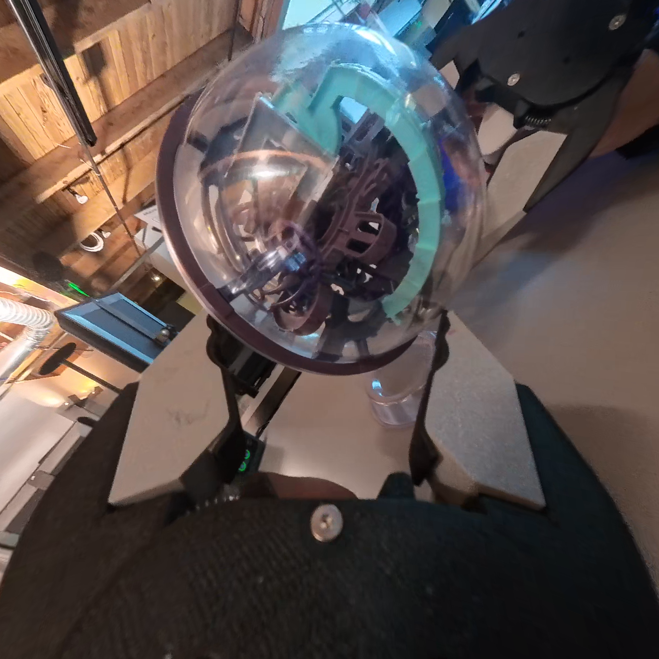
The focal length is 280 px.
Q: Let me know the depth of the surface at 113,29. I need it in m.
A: 2.493 m.
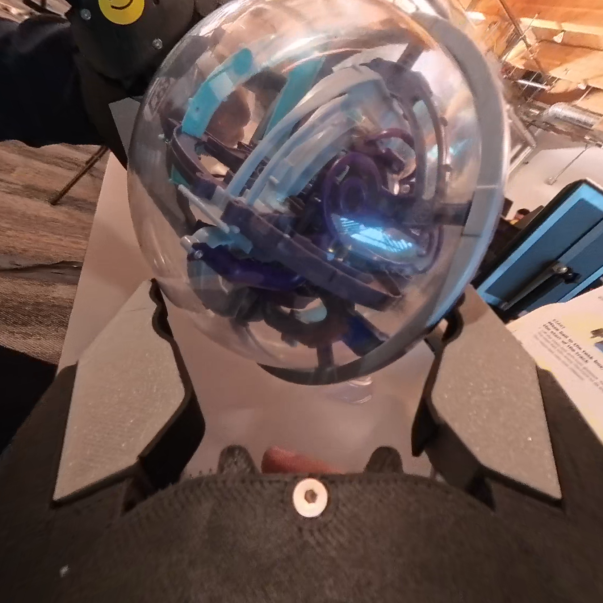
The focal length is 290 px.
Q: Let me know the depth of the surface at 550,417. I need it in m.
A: 0.067 m.
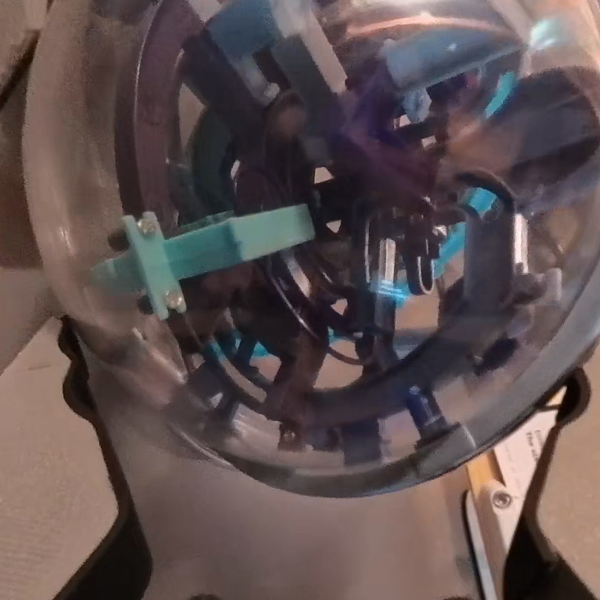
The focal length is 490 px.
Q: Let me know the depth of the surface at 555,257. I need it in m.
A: 0.091 m.
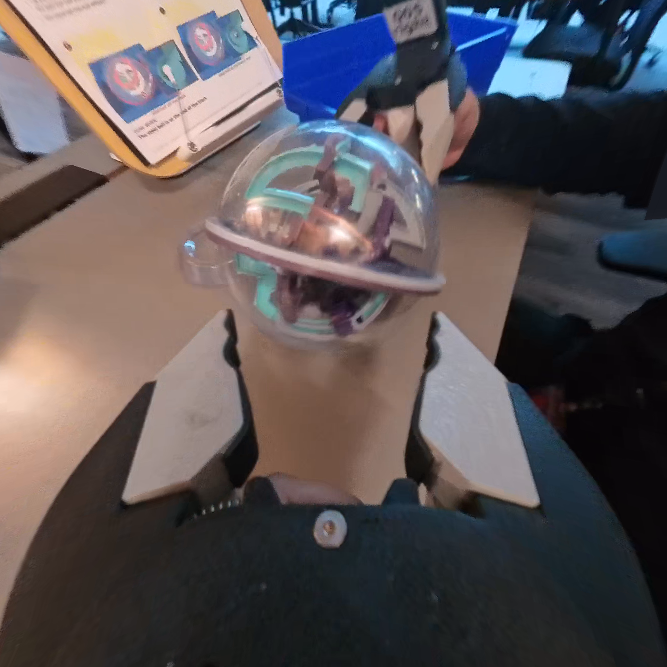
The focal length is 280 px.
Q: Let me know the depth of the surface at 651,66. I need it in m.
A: 2.391 m.
